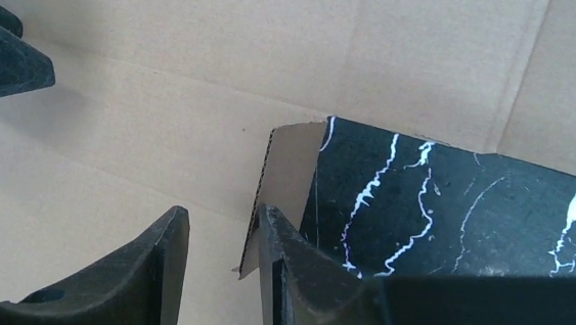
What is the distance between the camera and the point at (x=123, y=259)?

3.7 in

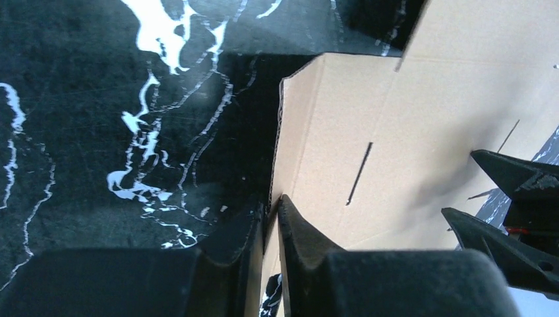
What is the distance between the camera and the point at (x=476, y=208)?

17.5 in

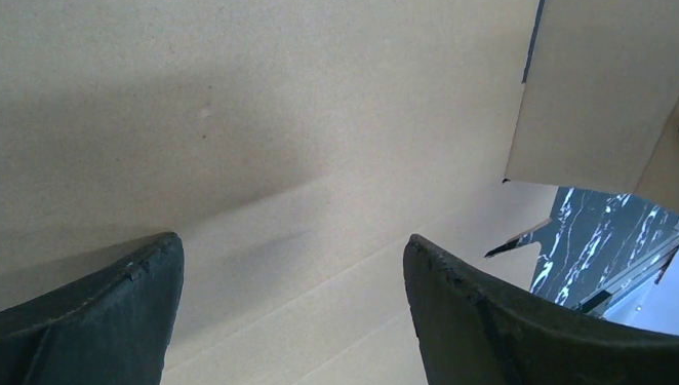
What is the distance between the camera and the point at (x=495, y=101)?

8.9 in

